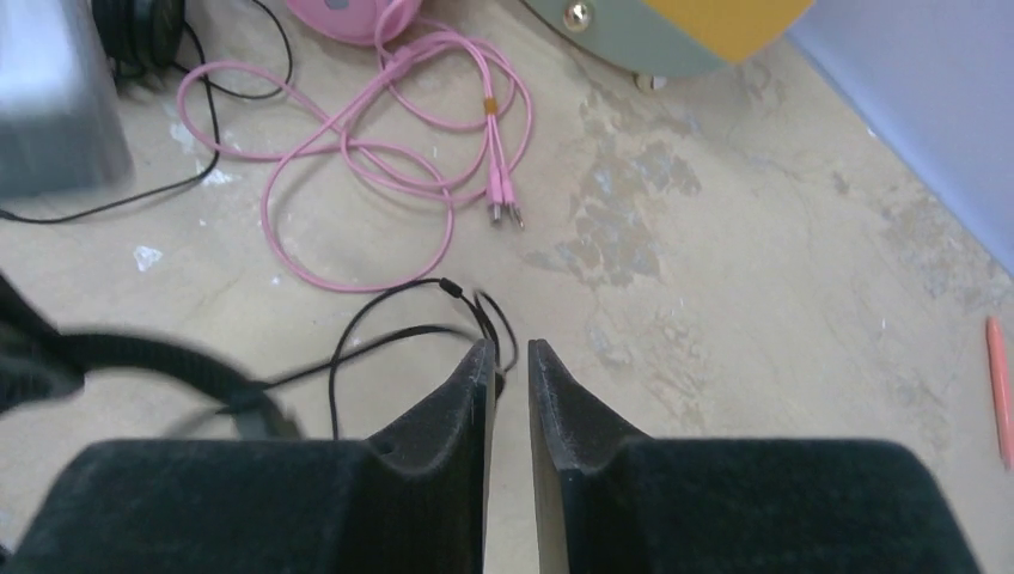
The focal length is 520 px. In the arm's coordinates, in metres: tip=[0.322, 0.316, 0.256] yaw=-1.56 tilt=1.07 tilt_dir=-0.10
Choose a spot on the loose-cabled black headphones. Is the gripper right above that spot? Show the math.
Loose-cabled black headphones: at (153, 41)
Where the gripper would land: (446, 366)
Offset right in the picture ≈ -0.194 m
Offset up in the picture ≈ 0.201 m
Picture right, in the arm's axes = (cos(yaw), sin(yaw)) = (cos(-1.56), sin(-1.56)) = (0.011, -1.000)
Picture up, in the arm's axes = (-sin(yaw), cos(yaw)) = (1.000, 0.011)
Move = offset right × picture right + offset up × picture up = -0.194 × (0.011, -1.000) + 0.201 × (1.000, 0.011) = (0.199, 0.196) m
Target = tip + move = (0.322, 0.316) + (0.199, 0.196) = (0.521, 0.512) m
Distance to move = √(0.199² + 0.196²) = 0.279 m
Lined up (within 0.02 m)? 0.279 ≥ 0.02, so no
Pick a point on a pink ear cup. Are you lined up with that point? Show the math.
Pink ear cup: at (349, 30)
Where the gripper would land: (446, 366)
Offset right in the picture ≈ -0.076 m
Offset up in the picture ≈ 0.233 m
Picture right, in the arm's axes = (cos(yaw), sin(yaw)) = (cos(-1.56), sin(-1.56)) = (0.011, -1.000)
Picture up, in the arm's axes = (-sin(yaw), cos(yaw)) = (1.000, 0.011)
Move = offset right × picture right + offset up × picture up = -0.076 × (0.011, -1.000) + 0.233 × (1.000, 0.011) = (0.232, 0.079) m
Target = tip + move = (0.322, 0.316) + (0.232, 0.079) = (0.554, 0.395) m
Distance to move = √(0.232² + 0.079²) = 0.245 m
Lined up (within 0.02 m)? 0.245 ≥ 0.02, so no
